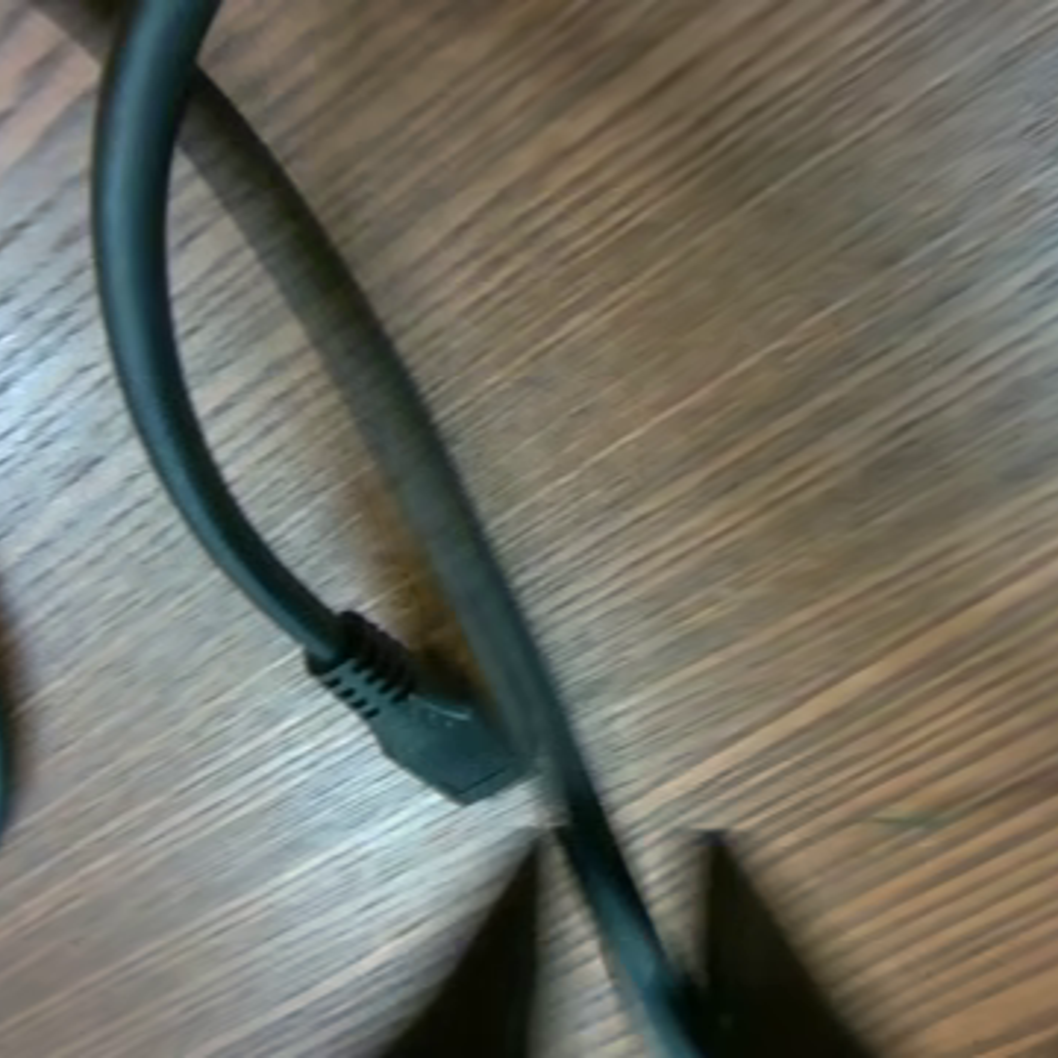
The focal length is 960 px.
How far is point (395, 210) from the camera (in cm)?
10.3
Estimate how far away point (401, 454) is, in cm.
11.9
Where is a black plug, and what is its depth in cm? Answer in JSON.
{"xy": [430, 730], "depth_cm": 13.6}
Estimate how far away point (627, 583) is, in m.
0.134
